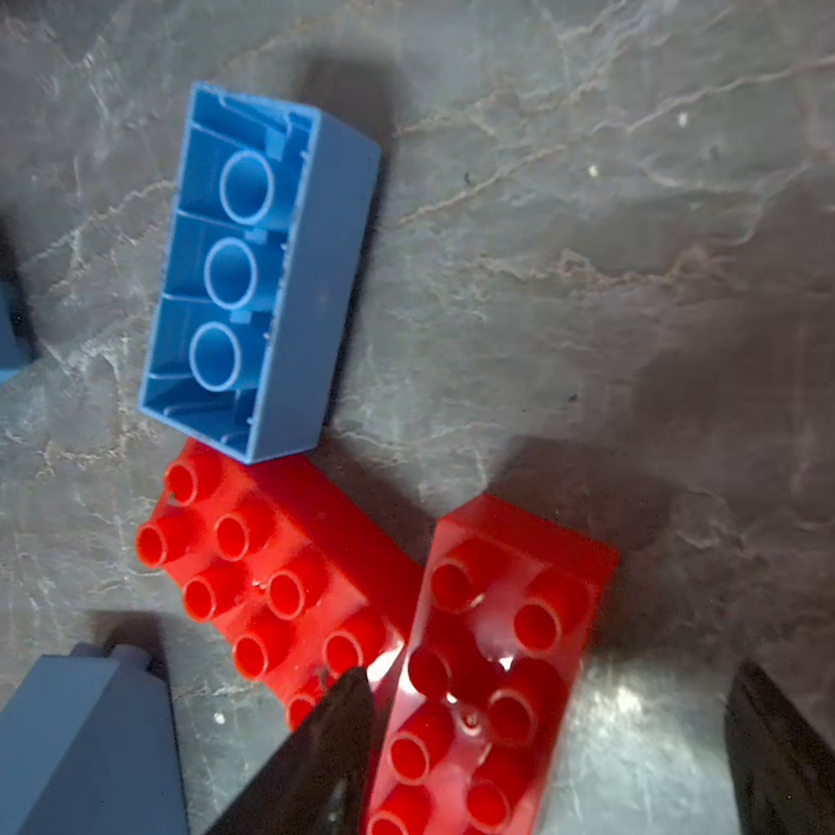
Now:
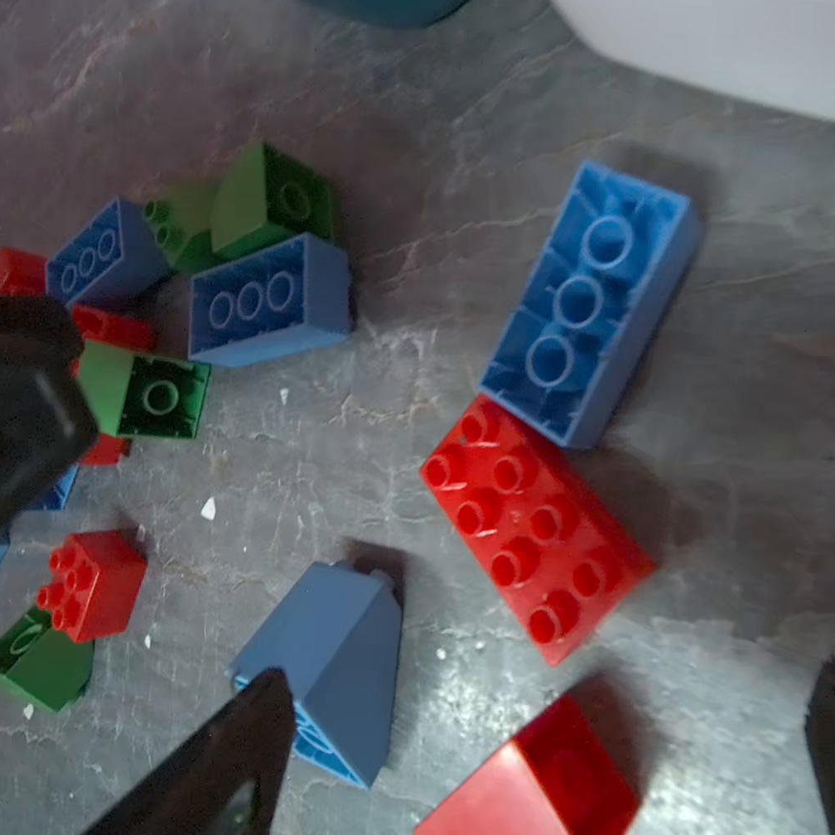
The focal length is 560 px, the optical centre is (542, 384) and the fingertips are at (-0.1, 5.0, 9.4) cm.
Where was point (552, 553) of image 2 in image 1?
[275, 591]
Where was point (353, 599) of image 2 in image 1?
[81, 695]
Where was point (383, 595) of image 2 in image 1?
[126, 676]
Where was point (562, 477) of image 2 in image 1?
[273, 495]
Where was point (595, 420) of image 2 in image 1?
[296, 415]
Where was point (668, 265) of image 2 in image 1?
[330, 202]
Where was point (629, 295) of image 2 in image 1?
[283, 251]
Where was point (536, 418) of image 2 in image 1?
[215, 434]
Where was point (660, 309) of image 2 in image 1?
[353, 258]
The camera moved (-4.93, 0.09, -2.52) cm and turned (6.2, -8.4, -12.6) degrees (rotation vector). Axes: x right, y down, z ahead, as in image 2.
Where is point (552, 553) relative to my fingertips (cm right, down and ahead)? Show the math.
In image 1: (275, 591)
Lens distortion: small
With the camera's turn undone = (275, 591) rotated by (-6.2, 8.4, 12.6) degrees = (318, 593)
Parallax in x = 318 - 552 = -234 px
Pixels from centre = 318 - 542 = -224 px
Depth = (focal length · move right - pixels from centre · move ahead) / parallax = (560 · (-4.93) - (-224) · (-2.52)) / (-234) = (-2760.8 - 564.48) / (-234) = -3325.28 / (-234) = 14.2 cm
Right of the camera ≈ 0.2 cm
Down from the camera ≈ 4.0 cm
From the fingertips = (right, down, depth) - fingertips = (0.2, 4.0, 14.2) - (-0.1, 5.0, 9.4) = (0.3, -1.0, 4.8) cm
Would closing now pinch that exact spot? no
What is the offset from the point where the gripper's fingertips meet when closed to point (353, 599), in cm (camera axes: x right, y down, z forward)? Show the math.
In image 1: (81, 695)
Lens distortion: small
With the camera's turn undone = (81, 695) rotated by (-6.2, 8.4, 12.6) degrees = (127, 642)
Parallax in x = 127 - 353 = -226 px
Pixels from centre = 127 - 542 = -415 px
Depth = (focal length · move right - pixels from centre · move ahead) / parallax = (560 · (-4.93) - (-415) · (-2.52)) / (-226) = (-2760.8 - 1045.8) / (-226) = -3806.6 / (-226) = 16.8 cm
Right of the camera ≈ -5.7 cm
Down from the camera ≈ 6.1 cm
From the fingertips = (right, down, depth) - fingertips = (-5.7, 6.1, 16.8) - (-0.1, 5.0, 9.4) = (-5.6, 1.1, 7.4) cm
Would closing now pinch that exact spot? no
